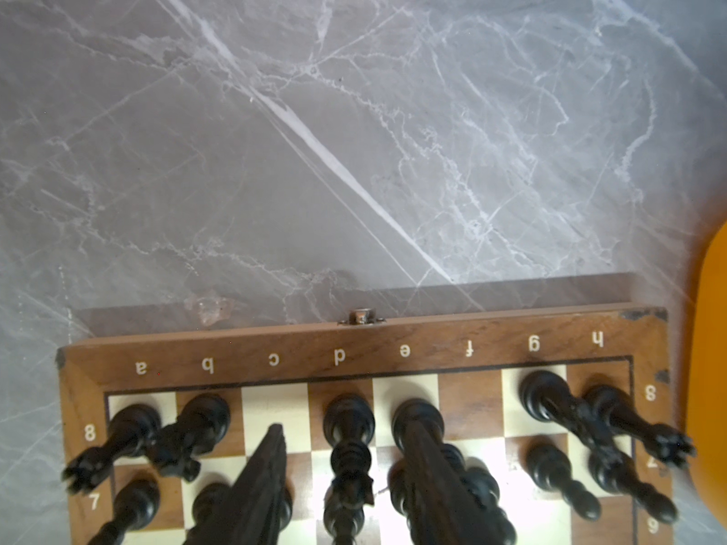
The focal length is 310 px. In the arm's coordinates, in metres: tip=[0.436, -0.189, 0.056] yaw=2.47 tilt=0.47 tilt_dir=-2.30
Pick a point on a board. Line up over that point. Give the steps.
Board: at (458, 360)
Where the gripper would land: (342, 414)
Gap right in the picture ≈ 0.045 m
Gap up in the picture ≈ 0.017 m
Picture right, in the arm's axes = (cos(yaw), sin(yaw)) = (cos(2.47), sin(2.47)) = (-0.783, 0.622)
Picture up, in the arm's axes = (-sin(yaw), cos(yaw)) = (-0.622, -0.783)
Move = gap right × picture right + gap up × picture up = 0.045 × (-0.783, 0.622) + 0.017 × (-0.622, -0.783) = (-0.046, 0.015) m
Target = tip + move = (0.436, -0.189) + (-0.046, 0.015) = (0.390, -0.174) m
Distance to move = √((-0.046)² + 0.015²) = 0.048 m
Lined up to begin with (within 0.02 m)? 0.048 ≥ 0.02, so no
